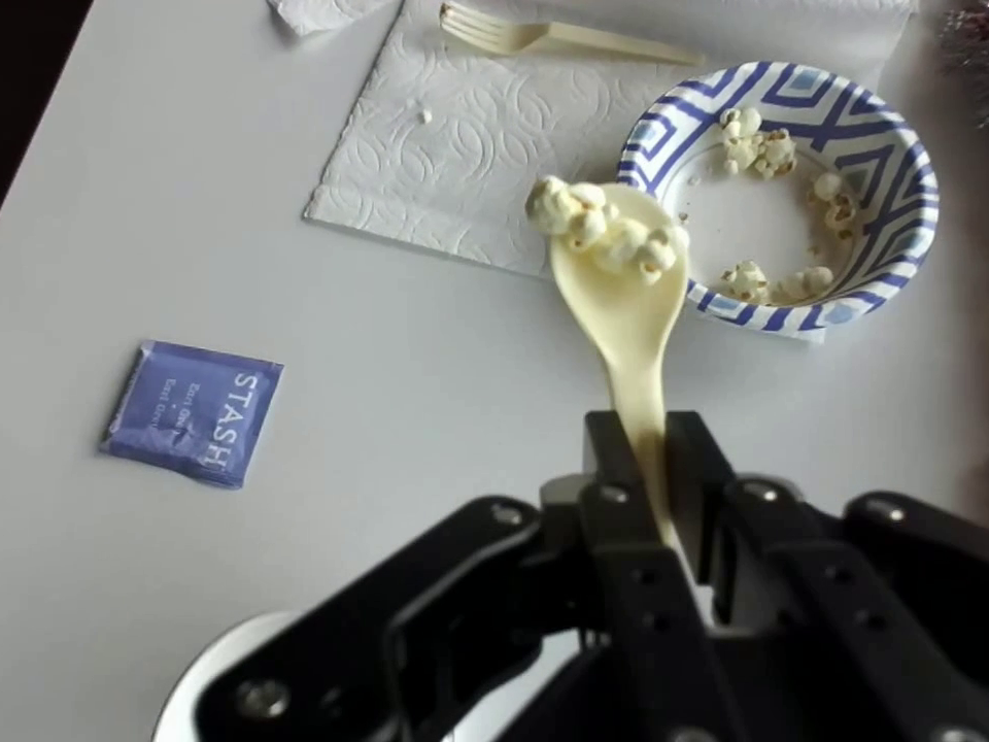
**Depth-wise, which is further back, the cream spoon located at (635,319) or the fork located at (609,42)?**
fork

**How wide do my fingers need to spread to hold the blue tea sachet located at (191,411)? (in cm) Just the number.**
7.5

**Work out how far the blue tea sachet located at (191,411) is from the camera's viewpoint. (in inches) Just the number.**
14.6

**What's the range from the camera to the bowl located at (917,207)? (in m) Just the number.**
0.349

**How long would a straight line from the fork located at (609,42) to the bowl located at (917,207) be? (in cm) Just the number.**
19.1

